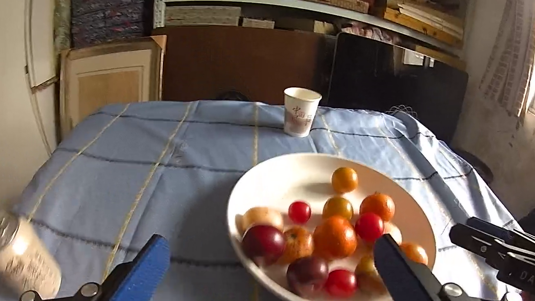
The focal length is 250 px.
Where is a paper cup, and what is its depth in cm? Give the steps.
Position in the image: (300, 101)
Edge pixels: (284, 107), (313, 117)
Apparent size = √((313 − 284)² + (117 − 107)²) = 31 px
True size ≈ 6.0 cm
Distance = focal length × true size / apparent size = 250 × 6.0 / 31 = 48.4 cm
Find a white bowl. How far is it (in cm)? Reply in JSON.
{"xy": [285, 179], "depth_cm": 34.7}
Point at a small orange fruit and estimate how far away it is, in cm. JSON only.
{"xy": [335, 236], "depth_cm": 23.2}
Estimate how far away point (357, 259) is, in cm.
25.5
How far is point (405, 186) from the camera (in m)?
0.396
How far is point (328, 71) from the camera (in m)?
1.220
